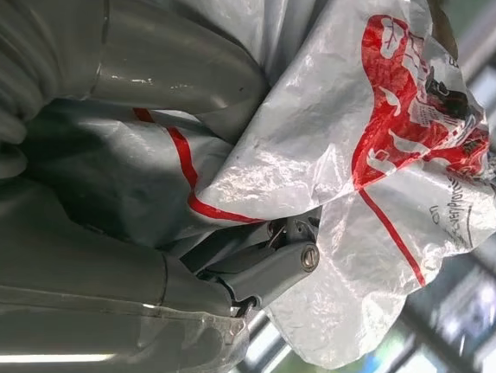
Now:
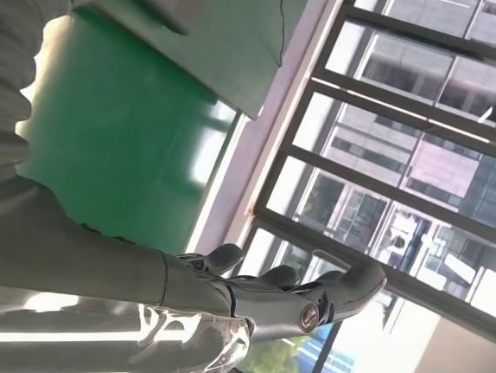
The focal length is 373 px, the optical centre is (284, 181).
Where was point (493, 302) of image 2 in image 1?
out of view
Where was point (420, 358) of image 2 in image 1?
out of view
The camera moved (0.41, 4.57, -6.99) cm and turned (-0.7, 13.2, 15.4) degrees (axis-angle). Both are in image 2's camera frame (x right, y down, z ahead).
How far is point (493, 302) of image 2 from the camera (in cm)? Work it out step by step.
In image 1: out of view, so can't triangulate
Depth ≈ 244.0 cm
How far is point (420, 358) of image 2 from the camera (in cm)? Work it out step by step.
In image 1: out of view, so can't triangulate
Depth ≈ 244.5 cm
